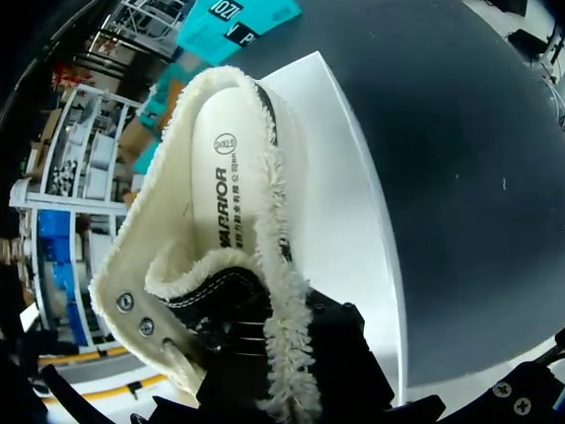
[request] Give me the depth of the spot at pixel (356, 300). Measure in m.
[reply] 0.240 m
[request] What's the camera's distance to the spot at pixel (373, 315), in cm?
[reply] 22.6 cm
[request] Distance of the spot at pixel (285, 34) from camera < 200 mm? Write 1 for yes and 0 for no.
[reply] 0
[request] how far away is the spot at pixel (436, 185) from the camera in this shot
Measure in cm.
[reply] 20.0 cm
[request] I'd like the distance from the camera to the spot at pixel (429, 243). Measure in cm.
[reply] 20.0 cm
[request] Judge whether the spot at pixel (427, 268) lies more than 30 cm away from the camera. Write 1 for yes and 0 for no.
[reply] 0
